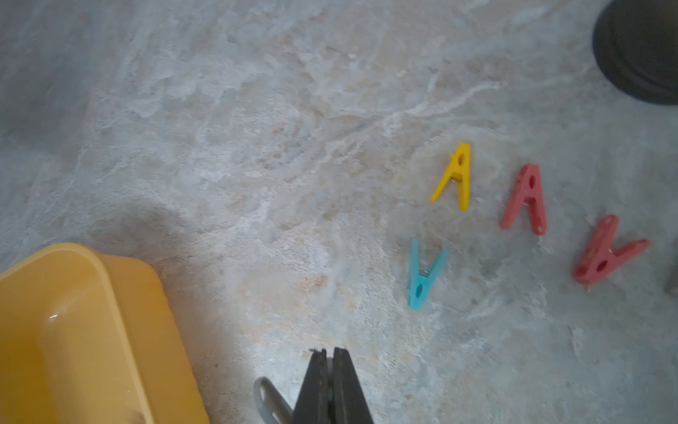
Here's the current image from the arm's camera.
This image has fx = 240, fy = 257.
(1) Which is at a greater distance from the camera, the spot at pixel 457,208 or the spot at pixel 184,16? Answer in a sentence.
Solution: It's the spot at pixel 184,16.
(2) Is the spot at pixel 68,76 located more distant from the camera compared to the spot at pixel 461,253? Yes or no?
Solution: yes
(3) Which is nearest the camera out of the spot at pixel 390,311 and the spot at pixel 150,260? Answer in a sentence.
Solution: The closer one is the spot at pixel 390,311.
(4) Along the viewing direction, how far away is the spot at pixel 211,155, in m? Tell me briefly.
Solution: Somewhere near 0.264 m.
